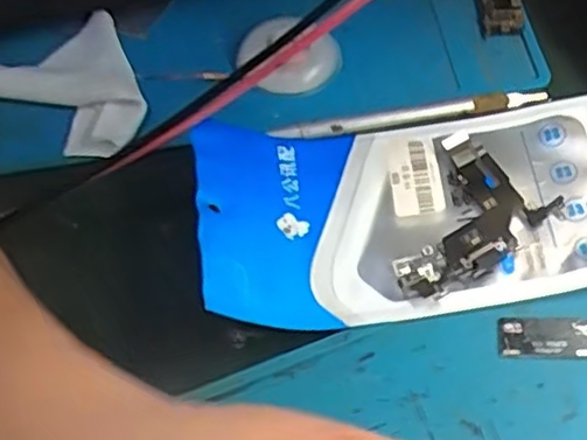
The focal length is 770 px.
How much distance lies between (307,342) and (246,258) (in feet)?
0.121

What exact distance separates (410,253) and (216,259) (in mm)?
72

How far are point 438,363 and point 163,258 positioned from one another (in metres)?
0.124

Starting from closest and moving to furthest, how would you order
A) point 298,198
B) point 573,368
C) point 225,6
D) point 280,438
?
point 280,438 < point 573,368 < point 298,198 < point 225,6

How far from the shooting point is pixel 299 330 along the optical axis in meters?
0.276

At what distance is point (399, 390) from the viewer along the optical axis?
266 millimetres

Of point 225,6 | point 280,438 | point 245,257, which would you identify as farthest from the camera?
point 225,6

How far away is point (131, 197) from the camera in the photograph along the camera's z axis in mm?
320

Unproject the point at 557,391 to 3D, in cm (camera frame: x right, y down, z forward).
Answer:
(9.2, 6.0, 25.3)

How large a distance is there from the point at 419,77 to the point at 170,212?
0.402 feet

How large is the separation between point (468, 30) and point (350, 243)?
0.121 m

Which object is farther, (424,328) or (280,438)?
(424,328)

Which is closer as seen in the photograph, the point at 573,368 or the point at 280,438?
the point at 280,438

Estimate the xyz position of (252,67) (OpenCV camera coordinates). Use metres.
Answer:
(-0.013, -0.054, 0.288)

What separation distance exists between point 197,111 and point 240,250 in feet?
0.173

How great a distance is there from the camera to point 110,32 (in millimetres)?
368

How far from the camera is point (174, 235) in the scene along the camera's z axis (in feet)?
1.076

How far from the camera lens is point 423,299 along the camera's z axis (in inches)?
11.01

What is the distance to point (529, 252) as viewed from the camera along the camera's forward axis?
28.2 centimetres

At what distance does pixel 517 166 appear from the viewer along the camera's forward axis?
0.303 m

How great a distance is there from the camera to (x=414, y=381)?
0.266 m

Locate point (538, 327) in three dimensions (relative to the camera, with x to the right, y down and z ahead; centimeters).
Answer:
(9.0, 3.9, 26.9)

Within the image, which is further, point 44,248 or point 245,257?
point 44,248
